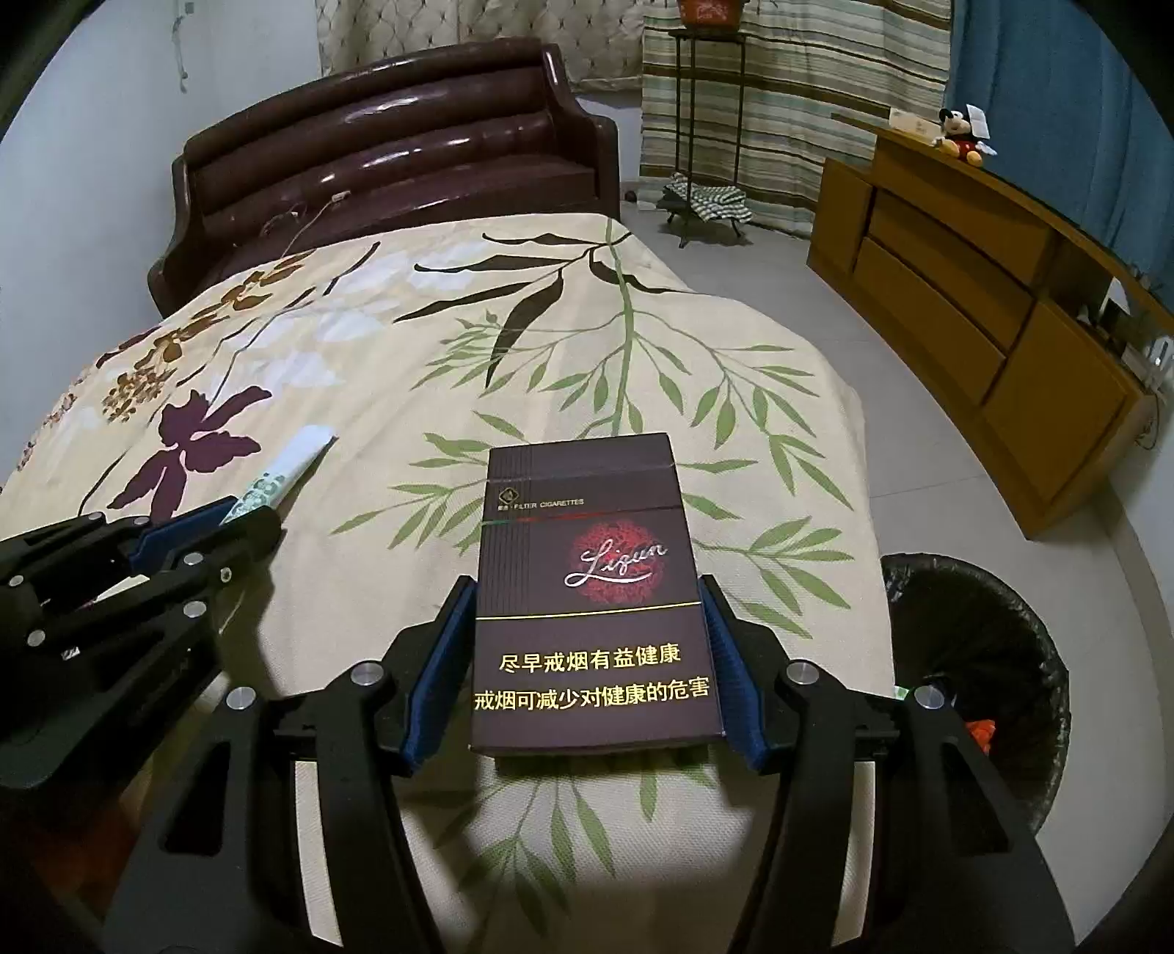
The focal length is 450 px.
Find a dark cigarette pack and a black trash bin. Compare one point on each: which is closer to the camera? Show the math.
Dark cigarette pack: pixel (593, 643), depth ≈ 9.5 cm
Black trash bin: pixel (935, 641), depth ≈ 25.0 cm
Compare the depths: 9.5 < 25.0
Answer: dark cigarette pack
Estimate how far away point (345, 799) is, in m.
0.044
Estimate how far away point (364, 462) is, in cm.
16.3
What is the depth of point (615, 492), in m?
0.121
